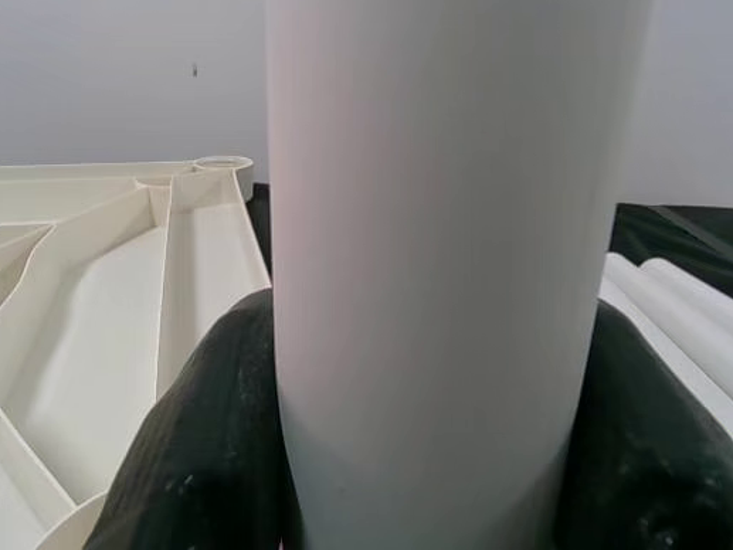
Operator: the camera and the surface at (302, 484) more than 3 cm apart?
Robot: yes
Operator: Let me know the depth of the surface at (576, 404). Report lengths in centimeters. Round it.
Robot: The surface at (576, 404) has a depth from the camera of 6 cm.
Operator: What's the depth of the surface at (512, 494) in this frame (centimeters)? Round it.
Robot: The range from the camera to the surface at (512, 494) is 6 cm.
